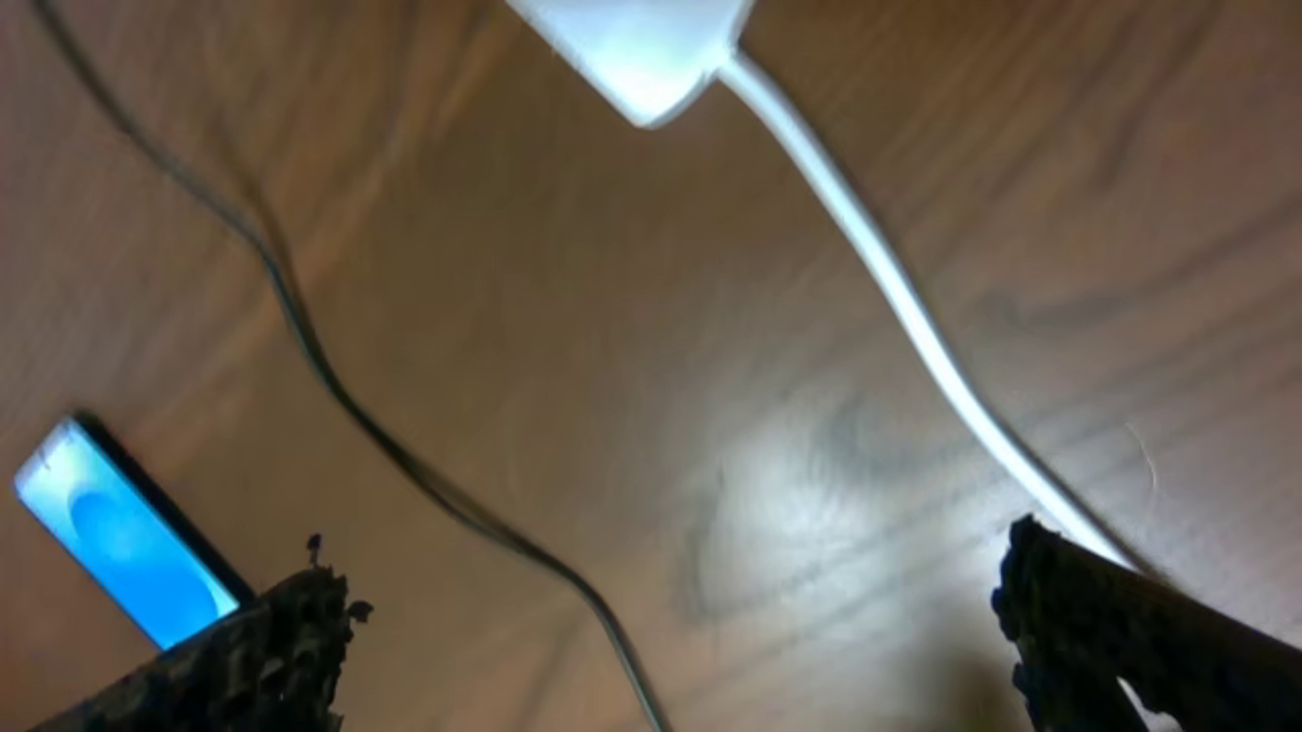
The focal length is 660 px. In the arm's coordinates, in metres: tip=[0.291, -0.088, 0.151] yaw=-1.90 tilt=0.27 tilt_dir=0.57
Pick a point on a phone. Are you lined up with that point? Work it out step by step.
Phone: at (88, 491)
Where the gripper would land: (739, 346)
Offset right in the picture ≈ -0.329 m
Offset up in the picture ≈ -0.093 m
Picture right, in the arm's axes = (cos(yaw), sin(yaw)) = (cos(-1.90), sin(-1.90)) = (-0.323, -0.946)
Picture up, in the arm's axes = (-sin(yaw), cos(yaw)) = (0.946, -0.323)
Move = offset right × picture right + offset up × picture up = -0.329 × (-0.323, -0.946) + (-0.093) × (0.946, -0.323) = (0.018, 0.341) m
New position = tip + move = (0.291, -0.088) + (0.018, 0.341) = (0.309, 0.253) m
Distance to move = √(0.018² + 0.341²) = 0.341 m
Lined up (within 0.02 m)? 0.341 ≥ 0.02, so no
